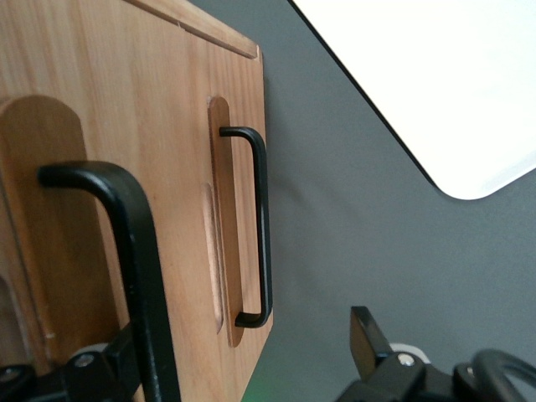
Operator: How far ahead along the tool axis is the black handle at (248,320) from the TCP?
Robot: 12.0 centimetres
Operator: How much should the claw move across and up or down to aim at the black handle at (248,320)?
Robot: 1.2 centimetres to the left; 6.7 centimetres down
